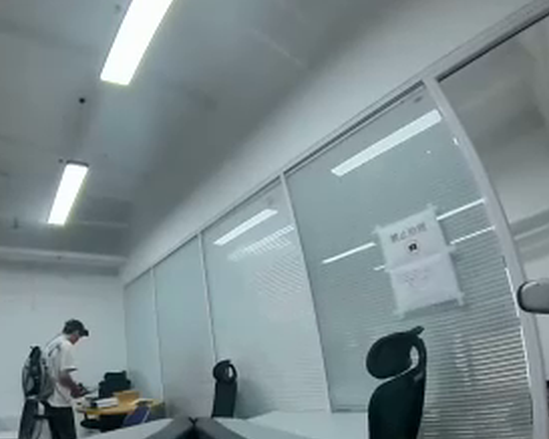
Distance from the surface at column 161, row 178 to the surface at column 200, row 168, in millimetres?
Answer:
approx 855 millimetres
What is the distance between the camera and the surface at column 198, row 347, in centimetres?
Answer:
About 254.7 centimetres from the camera.
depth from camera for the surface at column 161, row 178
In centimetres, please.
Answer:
It's 354.4 centimetres away.
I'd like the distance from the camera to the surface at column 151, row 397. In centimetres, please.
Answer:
301.2 centimetres or so.
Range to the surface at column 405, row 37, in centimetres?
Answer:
About 170.0 centimetres from the camera.
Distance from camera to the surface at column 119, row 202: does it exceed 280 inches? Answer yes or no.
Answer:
No.
